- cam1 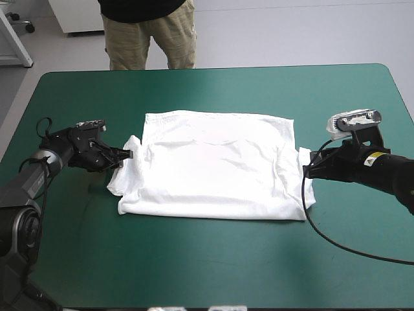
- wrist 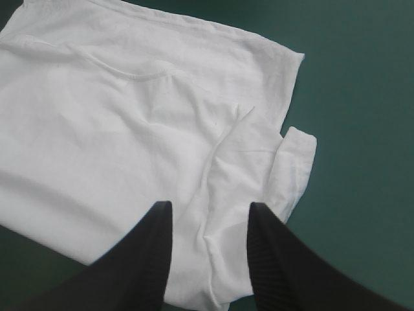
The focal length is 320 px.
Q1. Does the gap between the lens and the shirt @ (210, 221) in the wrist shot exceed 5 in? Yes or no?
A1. Yes.

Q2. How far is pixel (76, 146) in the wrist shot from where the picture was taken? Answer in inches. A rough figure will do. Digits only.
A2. 15

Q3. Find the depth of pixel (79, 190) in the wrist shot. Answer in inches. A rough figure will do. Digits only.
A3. 14

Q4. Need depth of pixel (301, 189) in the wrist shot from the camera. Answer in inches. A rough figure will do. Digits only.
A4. 13

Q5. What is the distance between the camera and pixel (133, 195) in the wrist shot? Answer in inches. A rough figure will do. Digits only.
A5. 14

